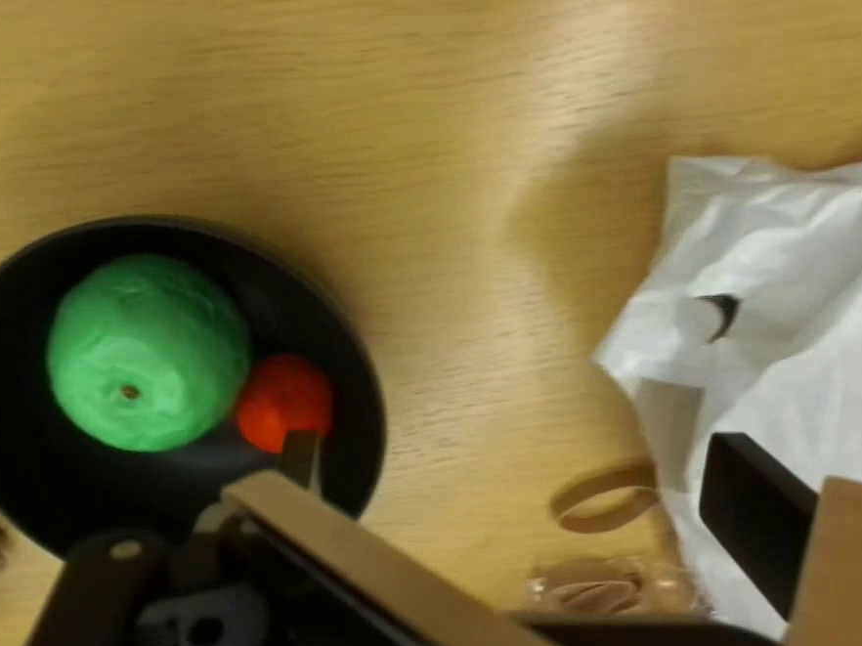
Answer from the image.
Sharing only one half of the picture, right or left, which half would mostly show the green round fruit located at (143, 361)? left
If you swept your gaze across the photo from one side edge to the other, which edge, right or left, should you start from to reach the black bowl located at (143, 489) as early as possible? left
